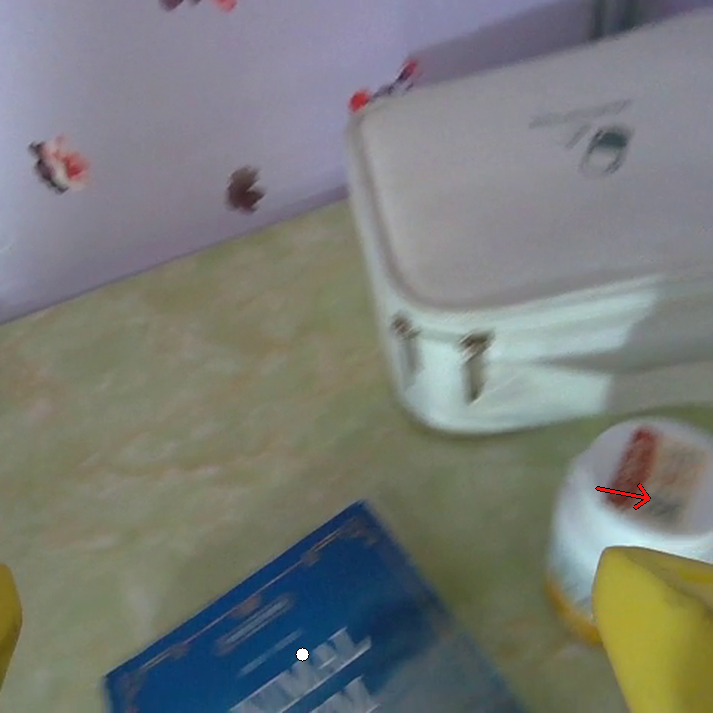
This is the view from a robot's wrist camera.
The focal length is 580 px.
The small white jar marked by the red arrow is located 121 millimeters from the end effector's fingertips.
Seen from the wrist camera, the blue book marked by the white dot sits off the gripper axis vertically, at 144 millimeters down.
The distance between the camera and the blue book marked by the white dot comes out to 243 millimeters.
